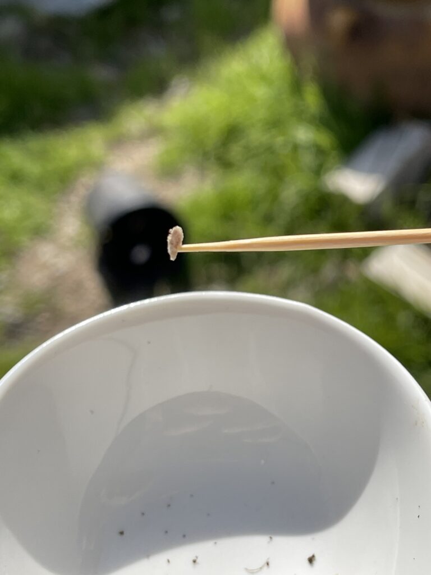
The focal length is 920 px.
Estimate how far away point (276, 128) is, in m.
1.917
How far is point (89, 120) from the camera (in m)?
2.198
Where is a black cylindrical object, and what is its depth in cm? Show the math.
Position in the image: (133, 241)
Edge pixels: (108, 172), (153, 295)
Span in pixels = √((153 − 108)² + (295 − 172)²) = 131 px
Real span ≈ 24.0 cm
Distance from the camera = focal length × real span / span in pixels = 920 × 24.0 / 131 = 168.5 cm
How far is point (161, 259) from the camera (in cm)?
168.9
